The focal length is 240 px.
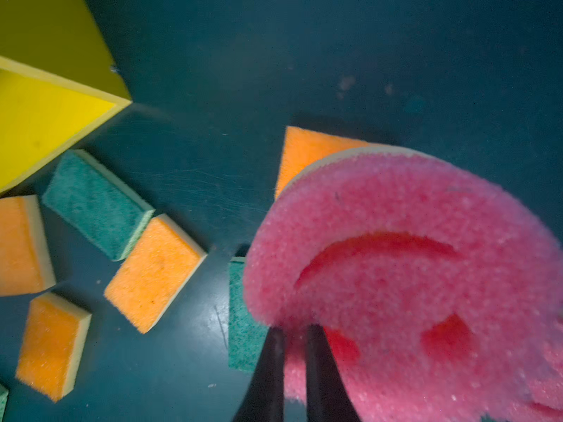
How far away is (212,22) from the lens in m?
0.243

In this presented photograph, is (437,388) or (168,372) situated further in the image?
(168,372)

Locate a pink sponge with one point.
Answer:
[406, 256]

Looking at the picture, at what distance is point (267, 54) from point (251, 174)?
4.69 inches

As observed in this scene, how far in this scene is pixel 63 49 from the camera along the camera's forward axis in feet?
0.703

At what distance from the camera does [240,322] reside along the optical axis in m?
0.269

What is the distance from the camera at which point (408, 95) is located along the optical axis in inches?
8.60

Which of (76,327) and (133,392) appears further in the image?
(133,392)

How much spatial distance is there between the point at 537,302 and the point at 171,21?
35.1cm

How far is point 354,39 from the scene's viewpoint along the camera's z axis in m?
0.219

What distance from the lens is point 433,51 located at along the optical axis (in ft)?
0.684

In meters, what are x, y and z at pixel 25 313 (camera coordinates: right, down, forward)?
(-0.354, 0.132, 0.355)

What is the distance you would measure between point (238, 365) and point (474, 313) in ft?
0.850

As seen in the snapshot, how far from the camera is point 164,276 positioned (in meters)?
0.277

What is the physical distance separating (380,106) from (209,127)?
0.182 m

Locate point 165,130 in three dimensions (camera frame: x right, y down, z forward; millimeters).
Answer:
(-132, -88, 272)

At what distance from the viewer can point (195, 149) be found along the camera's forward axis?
268 millimetres

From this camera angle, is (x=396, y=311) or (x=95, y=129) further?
(x=95, y=129)
